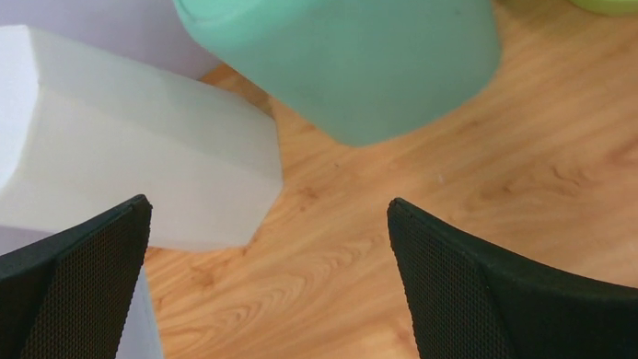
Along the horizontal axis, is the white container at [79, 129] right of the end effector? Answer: no
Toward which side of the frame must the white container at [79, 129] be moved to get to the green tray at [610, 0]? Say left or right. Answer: right
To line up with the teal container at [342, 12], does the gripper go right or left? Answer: right
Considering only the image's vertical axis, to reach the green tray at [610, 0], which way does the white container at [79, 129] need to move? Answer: up
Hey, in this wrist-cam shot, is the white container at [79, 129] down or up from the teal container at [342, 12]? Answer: down
